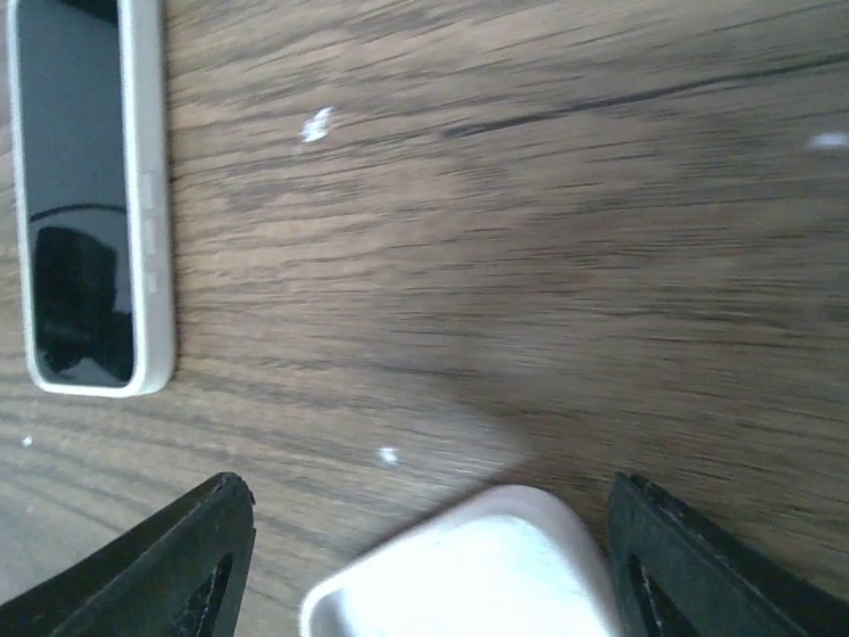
Depth aside, aligning with the phone needs a move of 11.3 cm to the left and 7.4 cm up.
The remaining forward travel before the fingers are even with the phone is 11.3 cm.
